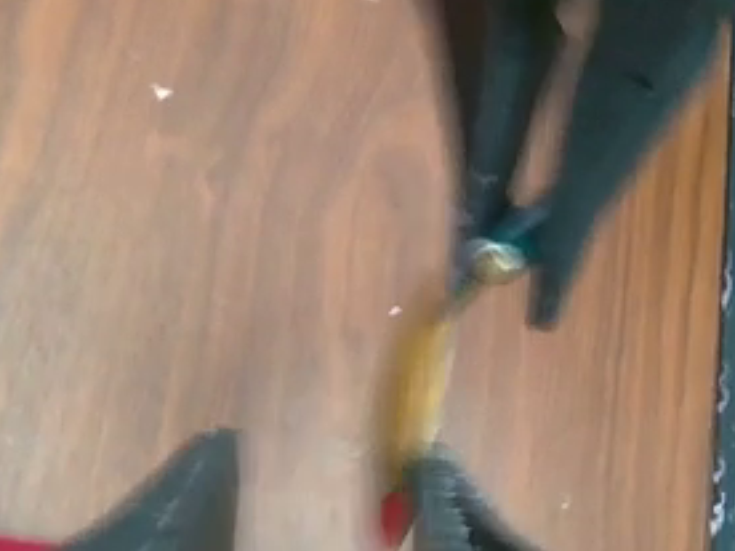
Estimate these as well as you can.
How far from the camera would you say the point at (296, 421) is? around 0.425 metres
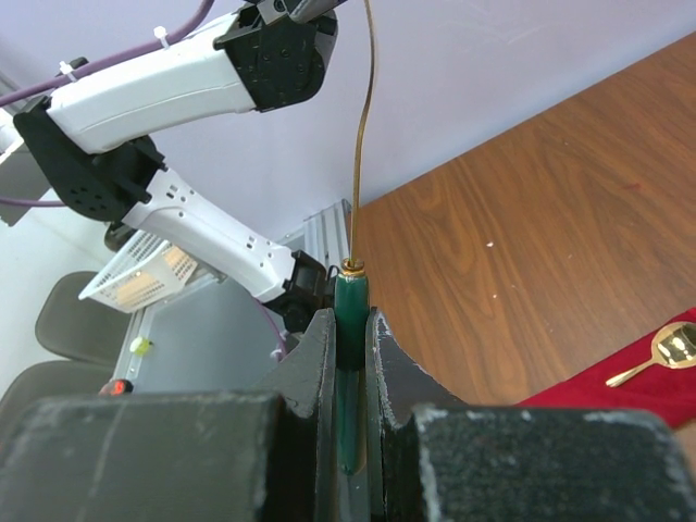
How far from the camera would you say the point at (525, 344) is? around 0.495 metres
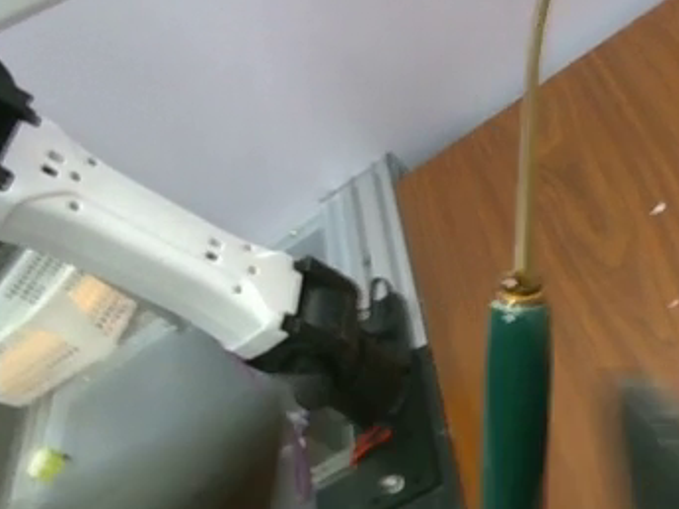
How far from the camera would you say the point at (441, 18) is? around 0.739 metres
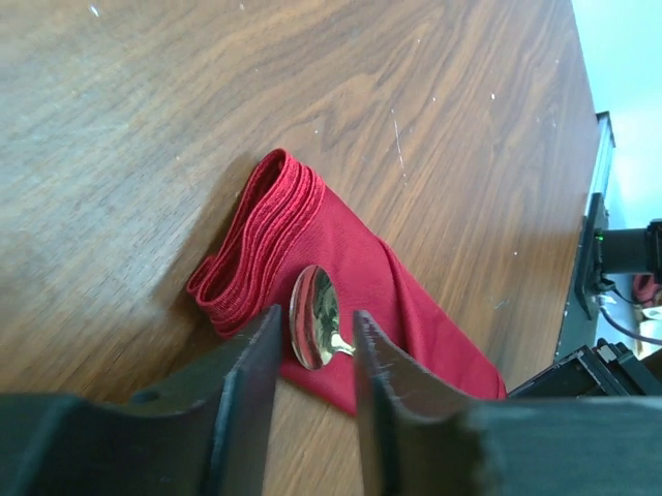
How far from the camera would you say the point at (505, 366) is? around 0.346 metres
